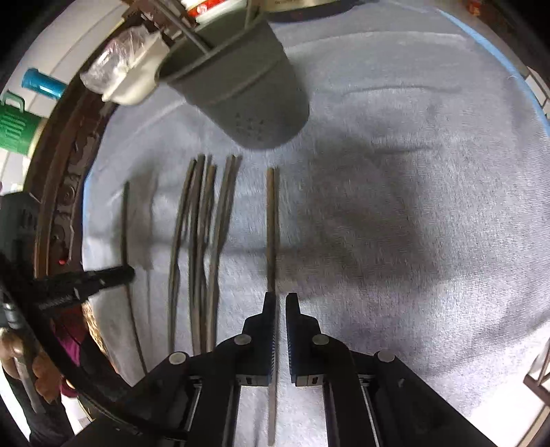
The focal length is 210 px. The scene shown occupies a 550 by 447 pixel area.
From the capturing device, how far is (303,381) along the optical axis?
0.216 ft

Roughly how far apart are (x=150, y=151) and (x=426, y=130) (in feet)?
1.038

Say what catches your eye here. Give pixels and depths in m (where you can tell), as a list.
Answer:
- grey perforated utensil holder [241, 92]: 0.096 m
- plastic-wrapped white container [130, 75]

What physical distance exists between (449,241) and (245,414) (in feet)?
0.704

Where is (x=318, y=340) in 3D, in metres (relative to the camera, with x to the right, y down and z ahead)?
(0.016, 0.040, 0.079)

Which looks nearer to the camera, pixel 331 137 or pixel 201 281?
pixel 331 137

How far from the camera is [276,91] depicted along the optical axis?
108 mm

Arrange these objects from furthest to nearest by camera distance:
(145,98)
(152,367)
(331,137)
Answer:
1. (145,98)
2. (152,367)
3. (331,137)

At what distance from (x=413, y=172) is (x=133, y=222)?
0.987 feet

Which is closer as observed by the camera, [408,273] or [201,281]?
[408,273]

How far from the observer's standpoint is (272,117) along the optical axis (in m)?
0.125

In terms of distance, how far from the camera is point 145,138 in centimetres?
24.9

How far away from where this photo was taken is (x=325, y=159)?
5.61 inches

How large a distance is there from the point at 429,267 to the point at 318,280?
0.075 m

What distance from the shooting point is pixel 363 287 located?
12.4cm

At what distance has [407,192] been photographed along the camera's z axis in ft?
0.389

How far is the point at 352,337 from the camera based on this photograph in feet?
0.399

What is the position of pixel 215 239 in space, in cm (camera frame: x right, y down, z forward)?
(-5.2, -0.3, 16.9)
